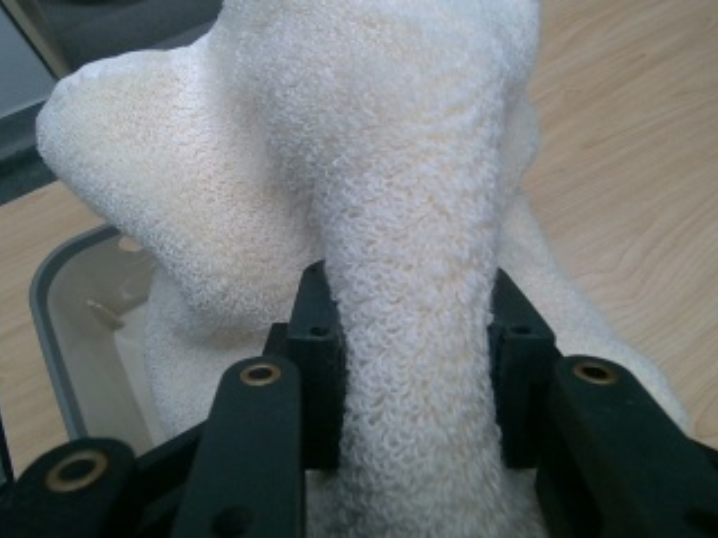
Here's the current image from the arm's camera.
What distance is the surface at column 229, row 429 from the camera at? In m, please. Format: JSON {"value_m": 0.061}
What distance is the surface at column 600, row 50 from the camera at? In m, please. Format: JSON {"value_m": 0.505}
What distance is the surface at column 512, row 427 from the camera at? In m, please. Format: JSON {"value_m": 0.081}
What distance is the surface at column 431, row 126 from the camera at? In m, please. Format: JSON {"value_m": 0.093}
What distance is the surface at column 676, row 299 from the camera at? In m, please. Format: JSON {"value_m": 0.371}
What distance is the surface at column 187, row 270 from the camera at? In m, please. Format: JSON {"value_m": 0.136}
